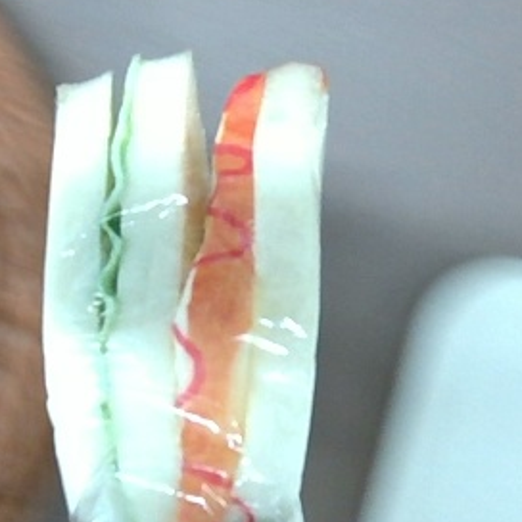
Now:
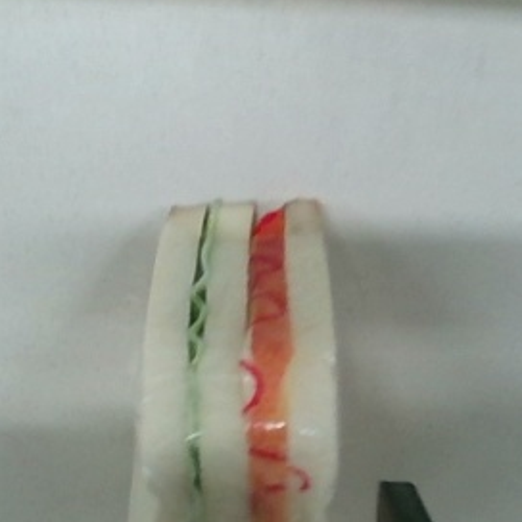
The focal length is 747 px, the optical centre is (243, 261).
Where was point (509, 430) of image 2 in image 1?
out of view
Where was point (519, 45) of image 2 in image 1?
out of view
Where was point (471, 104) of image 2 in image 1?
out of view
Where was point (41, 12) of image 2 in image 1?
out of view
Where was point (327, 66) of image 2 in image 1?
out of view
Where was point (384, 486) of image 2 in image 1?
on the gripper
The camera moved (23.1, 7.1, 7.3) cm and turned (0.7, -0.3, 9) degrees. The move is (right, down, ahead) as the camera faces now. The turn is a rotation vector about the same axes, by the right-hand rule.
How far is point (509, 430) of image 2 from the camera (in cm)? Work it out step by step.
Match in image 1: out of view, so can't triangulate
Depth by eye ≈ 24.6 cm
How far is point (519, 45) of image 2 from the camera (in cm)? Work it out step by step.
Match in image 1: out of view, so can't triangulate
Depth by eye ≈ 22.4 cm
